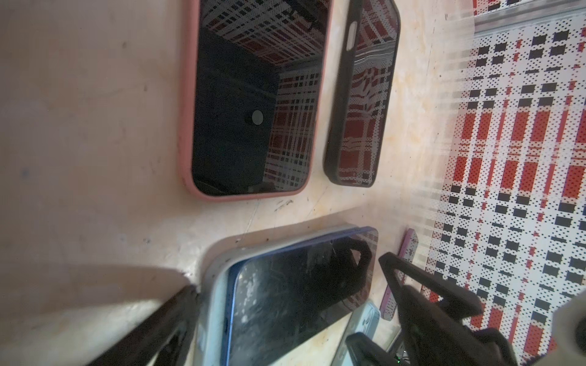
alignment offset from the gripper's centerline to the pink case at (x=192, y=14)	3.5 centimetres left; 10.4 centimetres up.
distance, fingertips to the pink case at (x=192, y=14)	11.2 centimetres.
